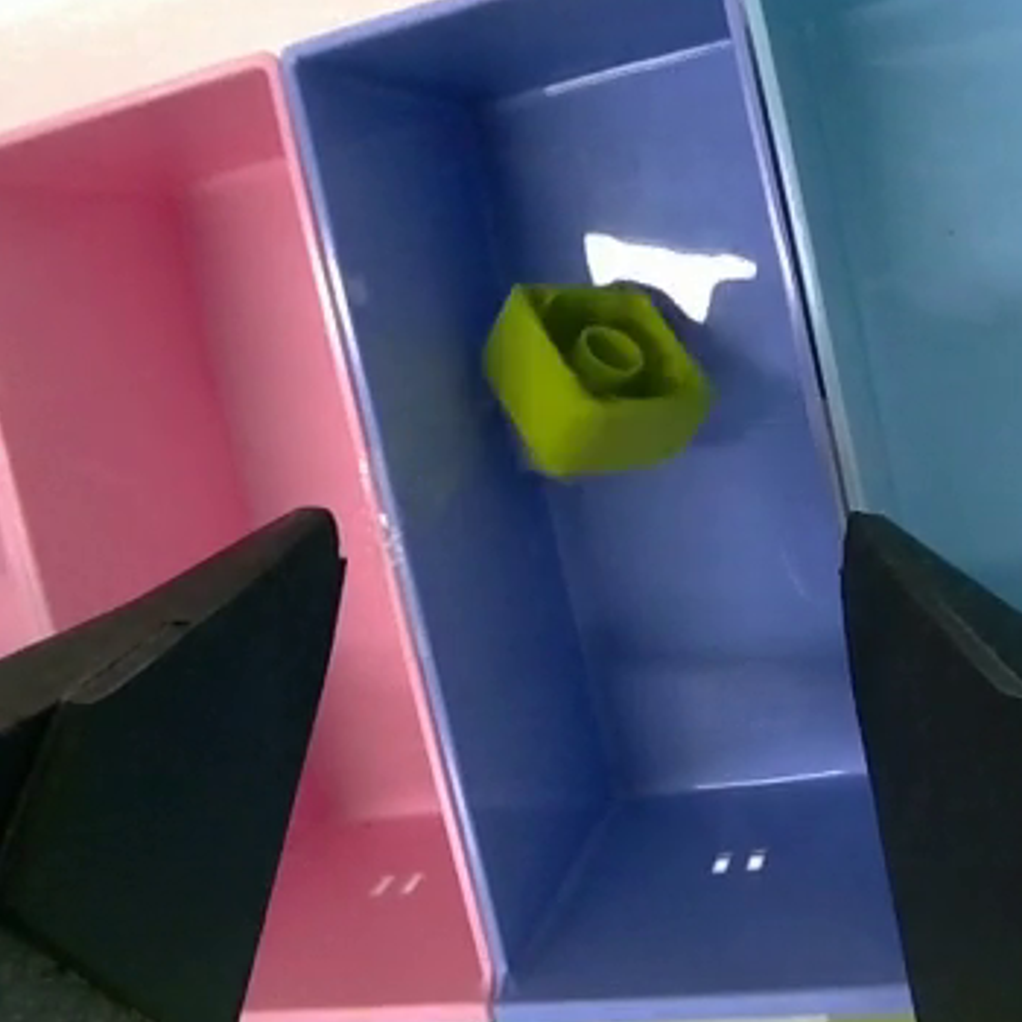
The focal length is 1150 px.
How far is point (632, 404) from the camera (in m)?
0.209
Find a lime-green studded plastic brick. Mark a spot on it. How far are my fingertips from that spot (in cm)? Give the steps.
Where the fingertips would meet: at (585, 539), depth ≈ 14.9 cm
Lime-green studded plastic brick: at (600, 392), depth ≈ 21.0 cm
Forward = object depth - fingertip depth = 21.0 - 14.9 = 6.1 cm
Right of the fingertips ≈ 0.0 cm
Down from the fingertips ≈ -1.9 cm
Straight-line distance = √(forward² + right² + down²) = √(6.1² + 0.0² + (-1.9)²) = 6.4 cm
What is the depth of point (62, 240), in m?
0.229
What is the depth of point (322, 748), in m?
0.276
